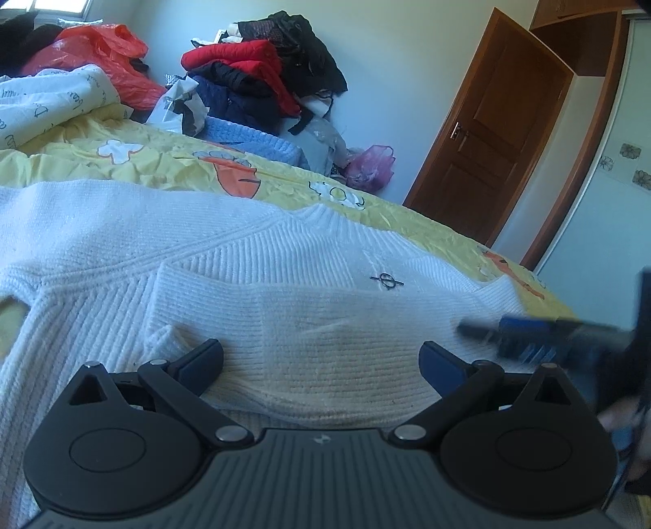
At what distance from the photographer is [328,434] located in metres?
0.060

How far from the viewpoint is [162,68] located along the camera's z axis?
66.09 inches

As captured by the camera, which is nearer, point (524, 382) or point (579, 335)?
point (524, 382)

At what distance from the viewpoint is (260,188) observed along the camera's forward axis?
1.151 ft

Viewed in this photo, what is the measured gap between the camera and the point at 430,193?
2163 mm

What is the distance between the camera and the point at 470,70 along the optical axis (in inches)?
65.68

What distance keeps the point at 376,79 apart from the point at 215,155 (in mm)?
1859

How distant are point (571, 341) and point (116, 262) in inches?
11.78

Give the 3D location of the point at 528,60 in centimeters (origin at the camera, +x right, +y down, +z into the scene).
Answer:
(161.8, -166.5, 152.3)

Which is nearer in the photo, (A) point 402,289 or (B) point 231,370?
(B) point 231,370

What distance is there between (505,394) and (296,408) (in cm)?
8.9

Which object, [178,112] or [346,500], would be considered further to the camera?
[178,112]

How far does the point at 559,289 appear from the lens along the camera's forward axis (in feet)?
3.451

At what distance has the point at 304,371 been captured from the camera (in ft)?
0.495

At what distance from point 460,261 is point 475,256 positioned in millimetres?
132

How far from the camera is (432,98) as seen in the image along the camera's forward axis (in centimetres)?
182.8

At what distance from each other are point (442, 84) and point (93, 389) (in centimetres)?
238.9

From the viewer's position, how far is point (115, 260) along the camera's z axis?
0.150 m

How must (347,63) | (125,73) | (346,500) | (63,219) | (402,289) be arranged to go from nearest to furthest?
(346,500) → (63,219) → (402,289) → (125,73) → (347,63)

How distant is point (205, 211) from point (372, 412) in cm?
21.1

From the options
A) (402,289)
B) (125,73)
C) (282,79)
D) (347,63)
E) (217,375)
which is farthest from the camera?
(347,63)

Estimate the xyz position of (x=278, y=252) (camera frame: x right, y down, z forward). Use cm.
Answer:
(-3.5, -1.8, 24.6)

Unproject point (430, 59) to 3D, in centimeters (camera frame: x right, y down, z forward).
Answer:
(76.9, -152.0, 167.7)
